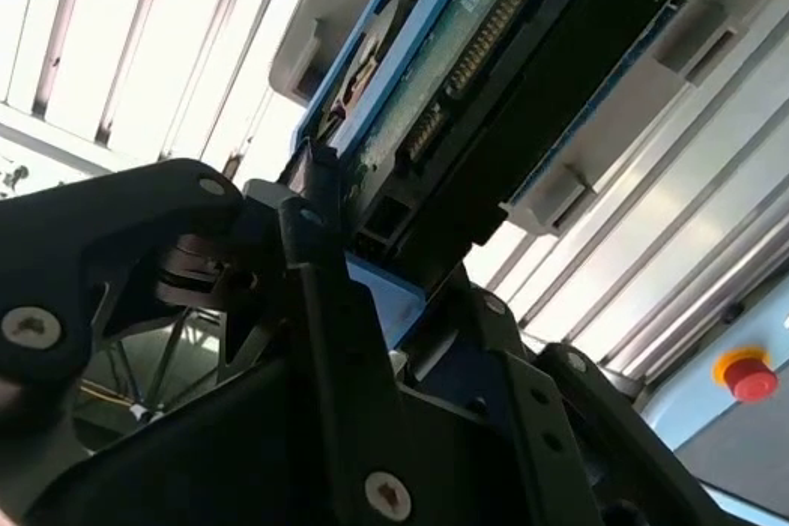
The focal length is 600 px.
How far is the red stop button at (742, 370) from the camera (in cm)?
38.9
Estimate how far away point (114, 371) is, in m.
1.523
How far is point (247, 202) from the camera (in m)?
0.116
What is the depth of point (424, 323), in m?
0.135
